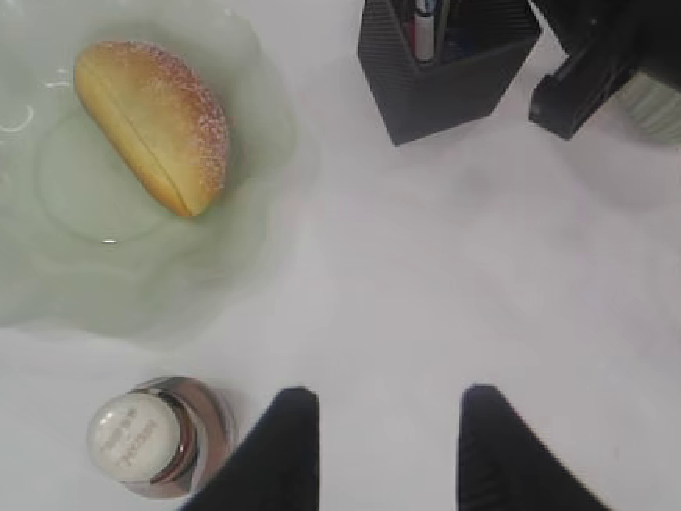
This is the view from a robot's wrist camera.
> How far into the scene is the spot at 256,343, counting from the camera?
46.0 centimetres
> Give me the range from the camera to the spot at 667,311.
47.8 centimetres
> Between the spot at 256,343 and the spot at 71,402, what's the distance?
10.8 centimetres
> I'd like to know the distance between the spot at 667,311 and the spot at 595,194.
8.6 centimetres
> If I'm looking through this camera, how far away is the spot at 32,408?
44.6 centimetres
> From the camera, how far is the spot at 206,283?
43.4 centimetres
